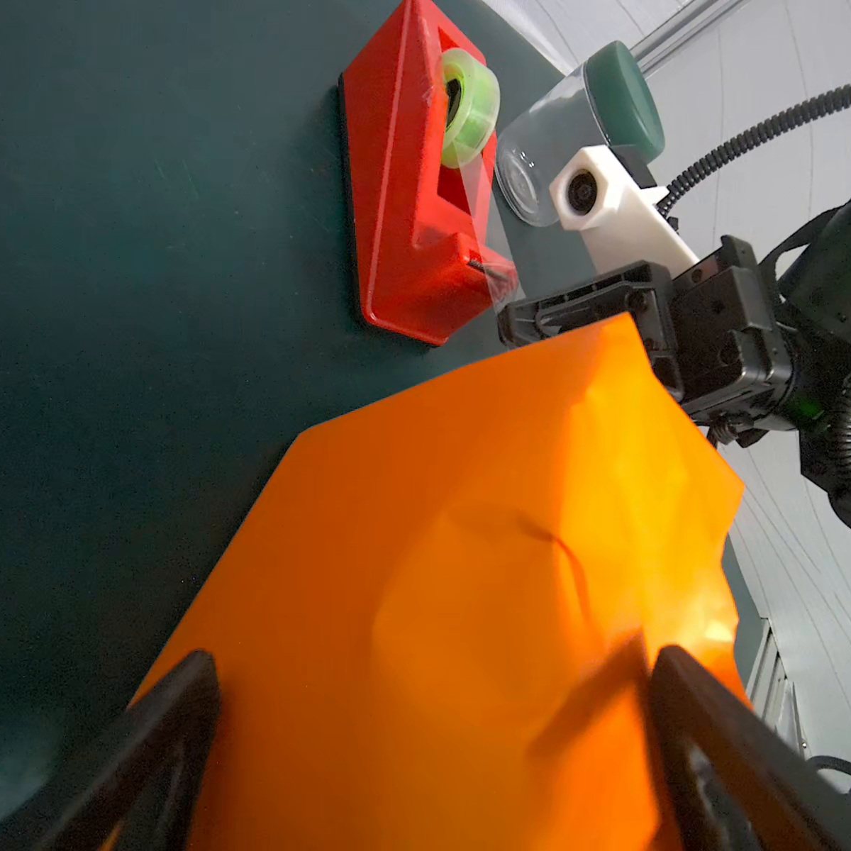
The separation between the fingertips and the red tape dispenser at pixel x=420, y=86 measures 24 cm.
